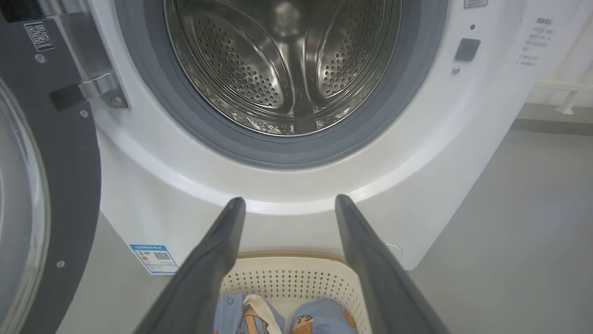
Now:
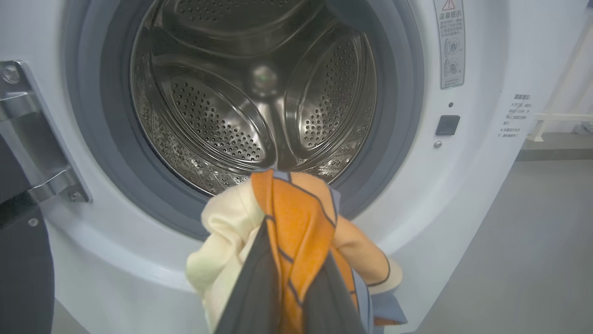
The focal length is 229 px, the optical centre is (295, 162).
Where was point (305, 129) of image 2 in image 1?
[325, 75]
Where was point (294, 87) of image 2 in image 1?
[316, 28]
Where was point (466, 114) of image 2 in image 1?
[486, 38]
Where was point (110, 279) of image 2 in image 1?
[145, 186]
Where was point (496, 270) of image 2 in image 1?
[499, 227]
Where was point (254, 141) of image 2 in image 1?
[272, 85]
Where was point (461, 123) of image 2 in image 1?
[481, 47]
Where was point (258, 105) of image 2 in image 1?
[279, 44]
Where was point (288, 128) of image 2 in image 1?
[308, 72]
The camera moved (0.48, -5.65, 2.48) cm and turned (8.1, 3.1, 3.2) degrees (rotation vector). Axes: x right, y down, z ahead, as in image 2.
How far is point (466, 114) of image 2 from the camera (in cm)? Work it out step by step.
Match in image 1: (486, 38)
Lens distortion: too large to triangulate
Estimated depth ≈ 23.1 cm
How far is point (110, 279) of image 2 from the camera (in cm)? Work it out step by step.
Match in image 1: (145, 186)
Lens distortion: too large to triangulate
Estimated depth ≈ 28.0 cm
